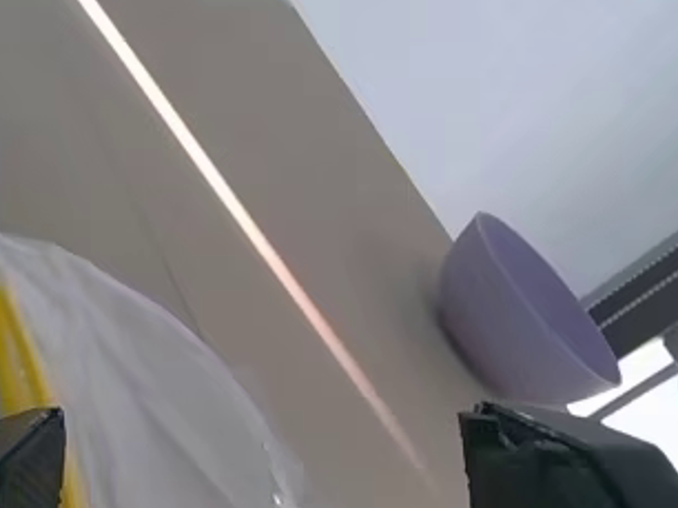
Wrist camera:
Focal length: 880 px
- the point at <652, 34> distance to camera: 91.3 cm
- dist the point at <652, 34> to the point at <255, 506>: 77.6 cm
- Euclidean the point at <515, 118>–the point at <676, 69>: 14.7 cm
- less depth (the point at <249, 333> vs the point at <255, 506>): the point at <255, 506>
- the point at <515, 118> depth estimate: 94.7 cm
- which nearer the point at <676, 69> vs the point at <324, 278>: the point at <324, 278>
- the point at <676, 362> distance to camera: 87.2 cm
